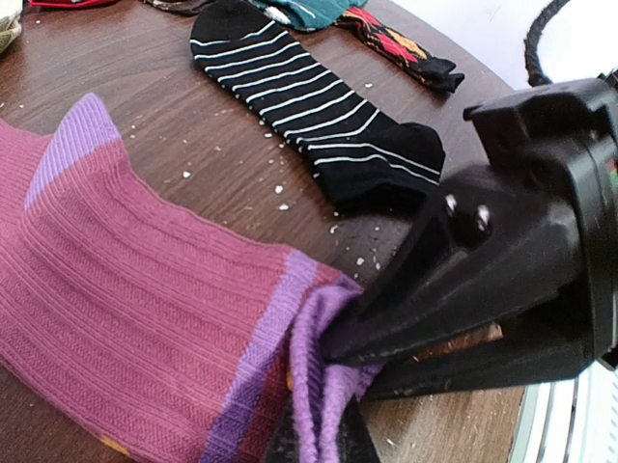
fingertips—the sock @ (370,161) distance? My estimate: 4.7 inches.
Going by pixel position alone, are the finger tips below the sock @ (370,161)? Yes.
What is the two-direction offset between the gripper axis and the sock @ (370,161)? You'd move 1.0 inches to the right and 2.2 inches up.
